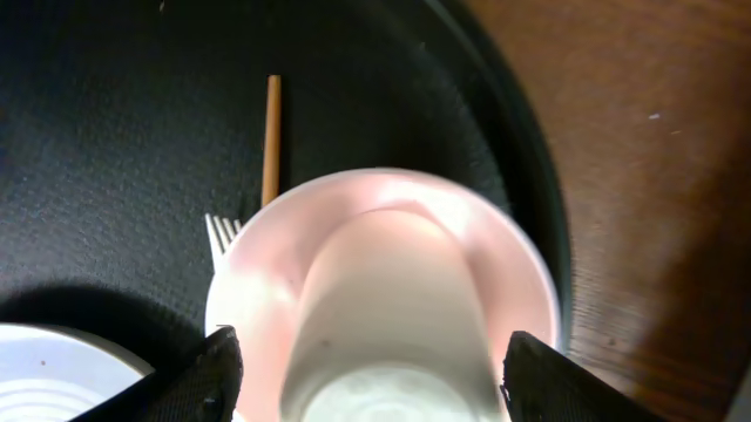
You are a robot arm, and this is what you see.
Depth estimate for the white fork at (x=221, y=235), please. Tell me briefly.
Looks like 173 millimetres.
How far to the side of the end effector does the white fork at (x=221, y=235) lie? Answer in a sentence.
It's 69 millimetres to the left.
